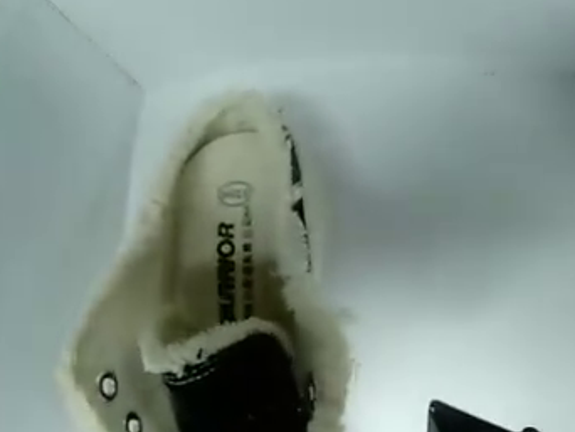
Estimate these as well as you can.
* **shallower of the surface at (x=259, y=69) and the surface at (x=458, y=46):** The surface at (x=458, y=46)
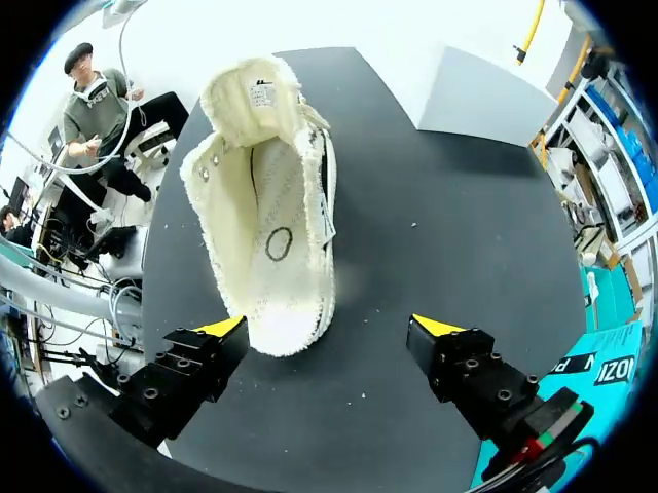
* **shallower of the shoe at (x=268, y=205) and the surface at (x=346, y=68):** The shoe at (x=268, y=205)
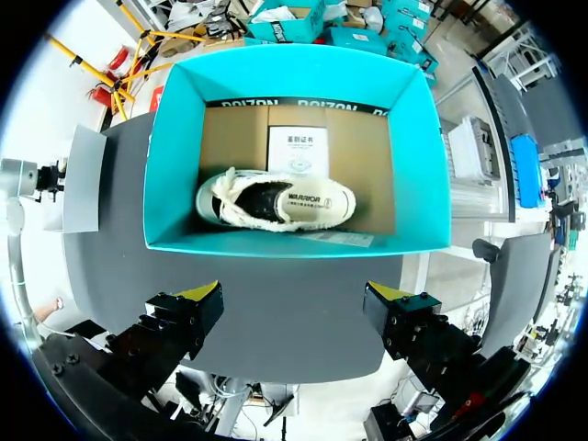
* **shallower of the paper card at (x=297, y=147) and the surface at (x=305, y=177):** The surface at (x=305, y=177)
